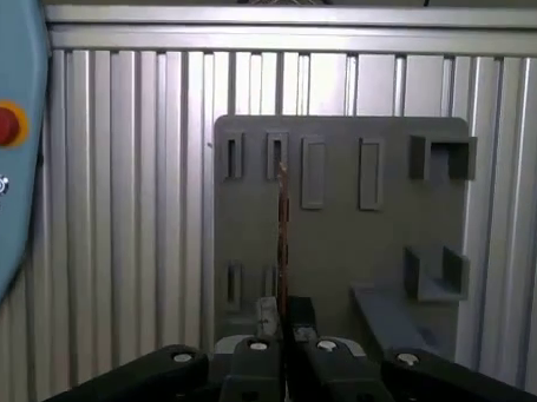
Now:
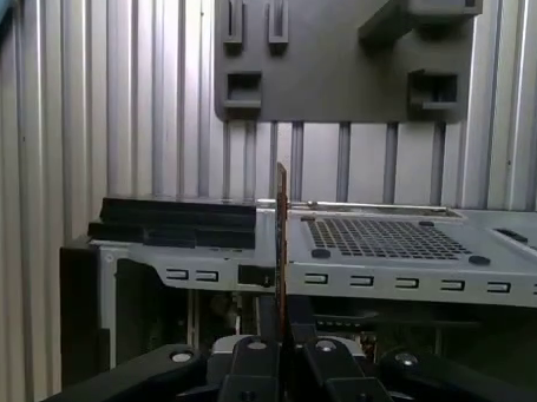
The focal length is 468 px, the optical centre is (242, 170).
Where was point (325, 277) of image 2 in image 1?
out of view
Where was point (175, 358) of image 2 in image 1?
on the gripper
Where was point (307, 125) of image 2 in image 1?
hidden
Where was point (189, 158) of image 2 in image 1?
hidden
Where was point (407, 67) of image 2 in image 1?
hidden
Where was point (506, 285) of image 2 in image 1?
out of view
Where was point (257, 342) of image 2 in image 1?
on the gripper
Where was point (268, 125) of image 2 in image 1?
hidden
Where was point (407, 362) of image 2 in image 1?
on the gripper
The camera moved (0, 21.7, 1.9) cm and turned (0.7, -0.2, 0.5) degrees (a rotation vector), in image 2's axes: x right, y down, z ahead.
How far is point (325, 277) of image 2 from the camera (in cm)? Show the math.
In image 1: out of view, so can't triangulate
Depth by eye: about 22.9 cm
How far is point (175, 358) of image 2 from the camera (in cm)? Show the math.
In image 1: it moves with the camera, so can't triangulate
Depth by eye: about 10.7 cm
